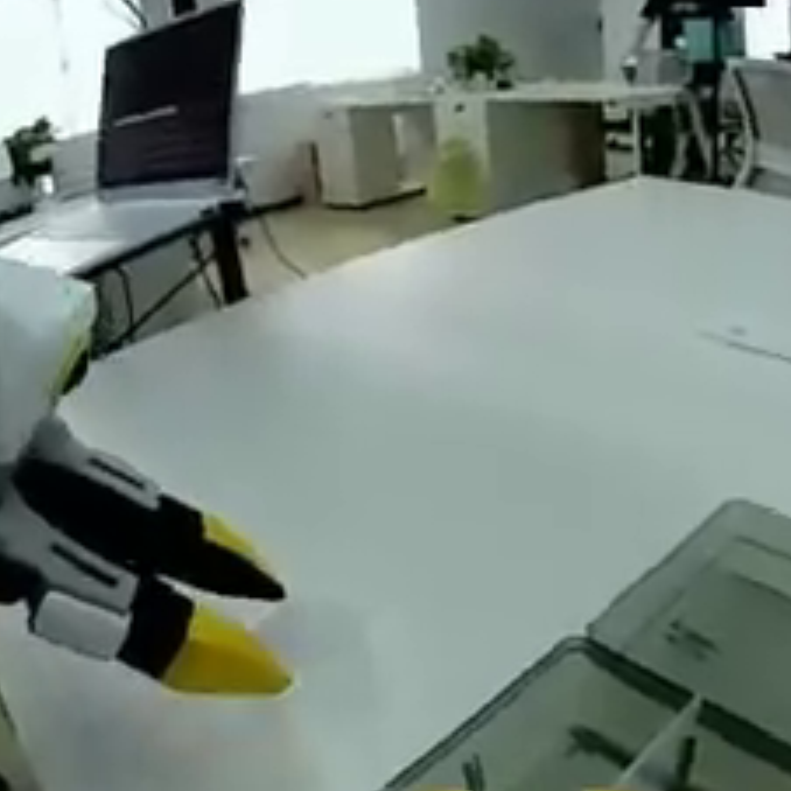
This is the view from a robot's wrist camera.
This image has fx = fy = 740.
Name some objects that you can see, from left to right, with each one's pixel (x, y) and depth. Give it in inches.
- green potted plant: [29, 148], 84.4 in
- black monitor: [169, 89], 30.8 in
- white cabinet: [369, 152], 171.5 in
- green potted plant: [484, 64], 160.7 in

